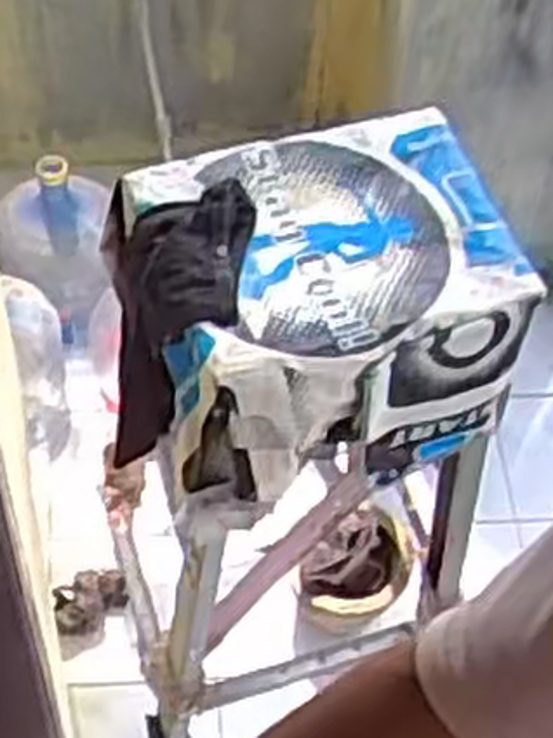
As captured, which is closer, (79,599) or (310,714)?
(310,714)

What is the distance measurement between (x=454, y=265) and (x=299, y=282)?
0.172 metres

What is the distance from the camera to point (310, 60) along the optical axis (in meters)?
2.602

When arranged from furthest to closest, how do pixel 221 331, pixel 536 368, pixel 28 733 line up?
pixel 536 368 → pixel 28 733 → pixel 221 331

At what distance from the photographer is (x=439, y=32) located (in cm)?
201.4

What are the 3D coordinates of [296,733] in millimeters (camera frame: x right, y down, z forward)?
(7, 127, 448)

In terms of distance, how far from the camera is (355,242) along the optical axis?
4.918ft

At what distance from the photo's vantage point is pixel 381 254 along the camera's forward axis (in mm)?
1483

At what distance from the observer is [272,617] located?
7.229ft

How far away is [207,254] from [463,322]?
295 millimetres

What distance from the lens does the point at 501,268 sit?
1468mm

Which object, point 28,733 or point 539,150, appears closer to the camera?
point 28,733

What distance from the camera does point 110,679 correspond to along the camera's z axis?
2.208m

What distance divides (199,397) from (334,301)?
0.185 metres

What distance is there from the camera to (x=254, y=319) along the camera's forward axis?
1452mm

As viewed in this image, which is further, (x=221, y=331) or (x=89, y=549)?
(x=89, y=549)

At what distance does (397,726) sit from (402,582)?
1.735 m

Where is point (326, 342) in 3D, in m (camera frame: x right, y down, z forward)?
(0.054, -0.029, 1.428)

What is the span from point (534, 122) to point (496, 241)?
0.705 meters

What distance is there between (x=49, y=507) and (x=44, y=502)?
0.54 inches

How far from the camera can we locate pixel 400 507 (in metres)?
2.156

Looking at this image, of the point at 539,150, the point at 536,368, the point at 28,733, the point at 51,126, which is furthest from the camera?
the point at 51,126

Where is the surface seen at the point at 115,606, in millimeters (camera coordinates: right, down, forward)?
(-283, 419, 2261)
